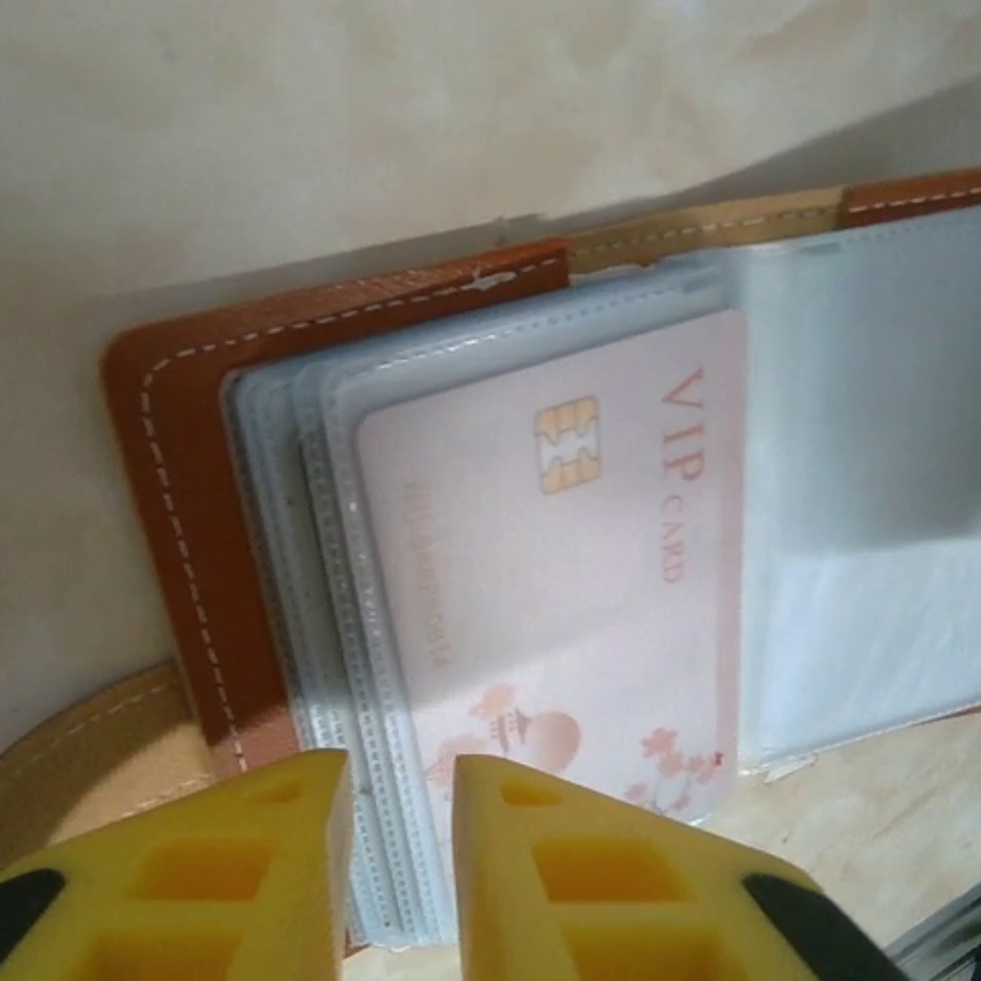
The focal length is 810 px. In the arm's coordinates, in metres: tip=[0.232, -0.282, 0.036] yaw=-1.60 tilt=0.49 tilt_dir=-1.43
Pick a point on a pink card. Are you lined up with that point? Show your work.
Pink card: at (554, 614)
Spot straight below the gripper: (363, 735)
Gap right in the image ≈ 0.028 m
Gap up in the image ≈ 0.013 m
Image right, in the arm's axes = (cos(yaw), sin(yaw)) = (cos(-1.60), sin(-1.60)) = (-0.029, -1.000)
Image up, in the arm's axes = (-sin(yaw), cos(yaw)) = (1.000, -0.029)
Move = gap right × image right + gap up × image up = 0.028 × (-0.029, -1.000) + 0.013 × (1.000, -0.029) = (0.012, -0.028) m
New position = tip + move = (0.232, -0.282) + (0.012, -0.028) = (0.244, -0.310) m
Distance to move = √(0.012² + (-0.028)²) = 0.030 m
Lined up (within 0.02 m)? 0.030 ≥ 0.02, so no
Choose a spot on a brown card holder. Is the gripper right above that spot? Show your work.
Brown card holder: at (191, 511)
Spot straight below the gripper: (363, 735)
Gap right in the image ≈ -0.017 m
Gap up in the image ≈ 0.032 m
Image right, in the arm's axes = (cos(yaw), sin(yaw)) = (cos(-1.60), sin(-1.60)) = (-0.029, -1.000)
Image up, in the arm's axes = (-sin(yaw), cos(yaw)) = (1.000, -0.029)
Move = gap right × image right + gap up × image up = -0.017 × (-0.029, -1.000) + 0.032 × (1.000, -0.029) = (0.032, 0.016) m
New position = tip + move = (0.232, -0.282) + (0.032, 0.016) = (0.264, -0.266) m
Distance to move = √(0.032² + 0.016²) = 0.036 m
Lined up (within 0.02 m)? 0.036 ≥ 0.02, so no
